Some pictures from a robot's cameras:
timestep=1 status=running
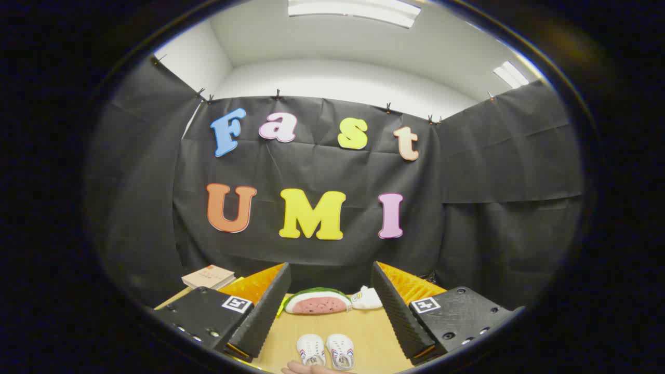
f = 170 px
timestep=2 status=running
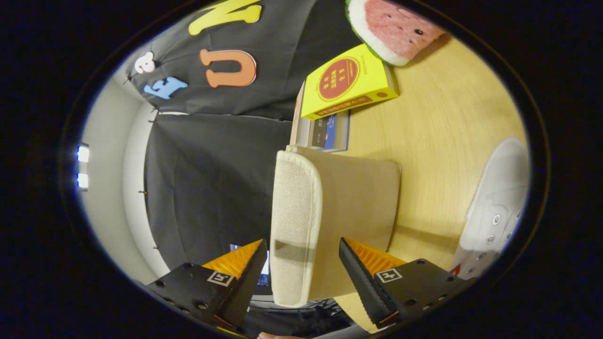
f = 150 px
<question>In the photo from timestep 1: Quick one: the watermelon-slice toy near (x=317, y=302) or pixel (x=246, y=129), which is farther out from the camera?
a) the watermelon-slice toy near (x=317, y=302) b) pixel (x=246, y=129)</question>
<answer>b</answer>
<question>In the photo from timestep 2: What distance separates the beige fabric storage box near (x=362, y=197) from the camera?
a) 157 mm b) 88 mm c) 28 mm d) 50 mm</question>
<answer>a</answer>
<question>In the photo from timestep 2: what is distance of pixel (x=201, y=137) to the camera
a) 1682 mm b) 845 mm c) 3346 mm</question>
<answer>b</answer>
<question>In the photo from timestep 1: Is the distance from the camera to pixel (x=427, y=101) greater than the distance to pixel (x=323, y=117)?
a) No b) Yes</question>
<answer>b</answer>
